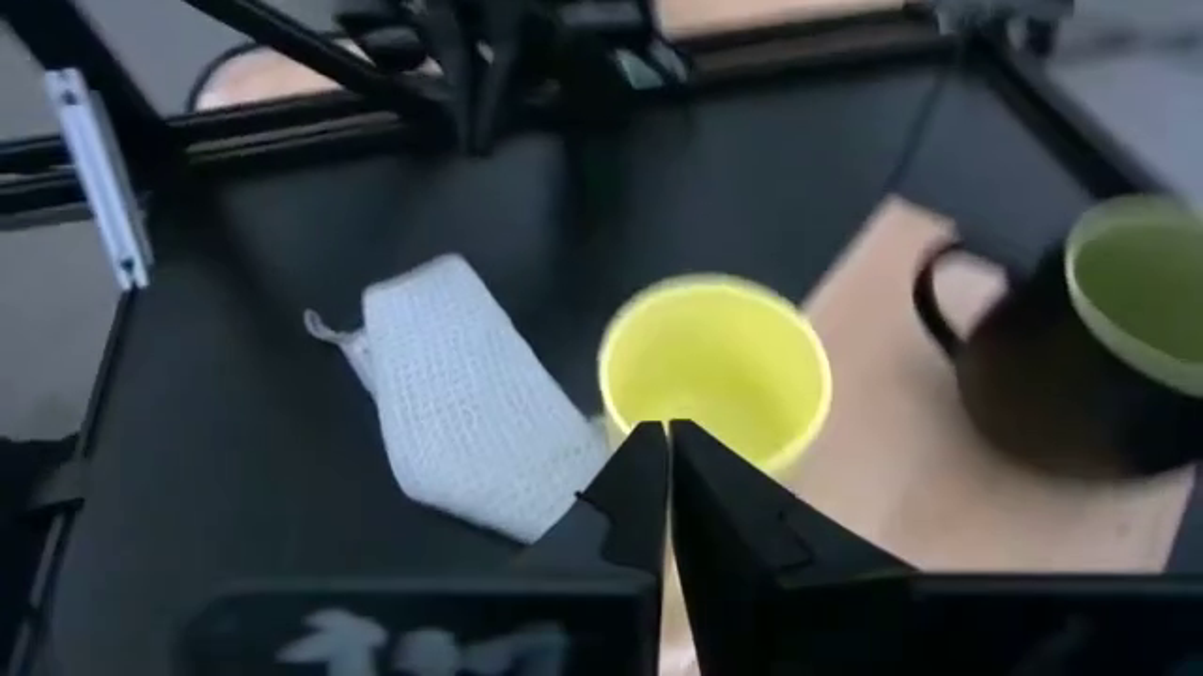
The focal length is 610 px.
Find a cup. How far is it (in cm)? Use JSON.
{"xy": [1079, 355], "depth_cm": 22.2}
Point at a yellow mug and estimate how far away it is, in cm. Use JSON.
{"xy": [711, 359], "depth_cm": 27.0}
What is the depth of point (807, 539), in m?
0.063
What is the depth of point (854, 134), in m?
0.500
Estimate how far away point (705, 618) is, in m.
0.079
